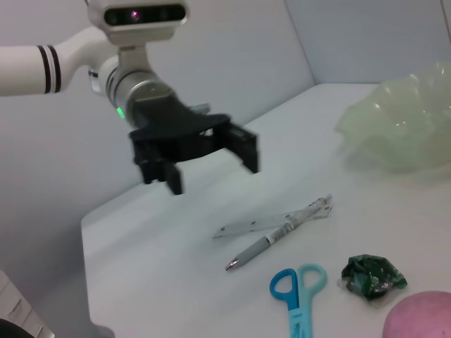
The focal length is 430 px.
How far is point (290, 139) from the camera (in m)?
0.723
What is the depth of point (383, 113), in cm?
57.0
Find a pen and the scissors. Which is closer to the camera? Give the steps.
Pen: at (266, 241), depth ~ 46.0 cm
Scissors: at (298, 299), depth ~ 36.6 cm
Compare the depths: 36.6 < 46.0
Answer: scissors
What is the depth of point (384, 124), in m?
0.562
